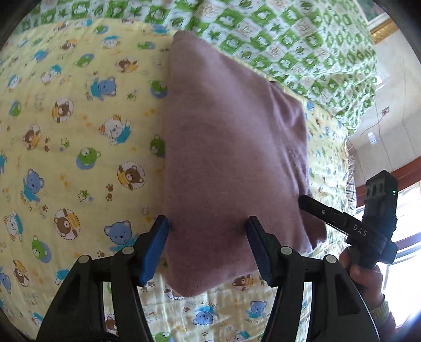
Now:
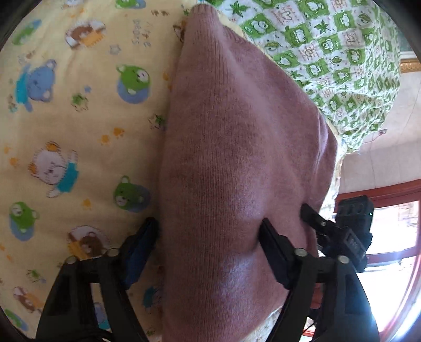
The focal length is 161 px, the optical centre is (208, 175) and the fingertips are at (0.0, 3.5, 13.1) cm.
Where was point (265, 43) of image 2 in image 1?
[241, 54]
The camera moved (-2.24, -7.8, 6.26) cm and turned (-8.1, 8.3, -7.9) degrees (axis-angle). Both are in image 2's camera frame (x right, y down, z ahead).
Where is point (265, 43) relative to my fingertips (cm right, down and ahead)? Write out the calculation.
In image 1: (241, 54)
Lens distortion: too large to triangulate
Depth: about 18.0 cm
Right of the camera: about 9.2 cm
Down from the camera: about -21.4 cm
Offset = (right, down, depth) - fingertips = (9.2, -21.4, 18.0) - (0.0, 3.5, 13.1) = (9.2, -24.9, 4.9) cm
If I closed now, would that point be between the fingertips? no
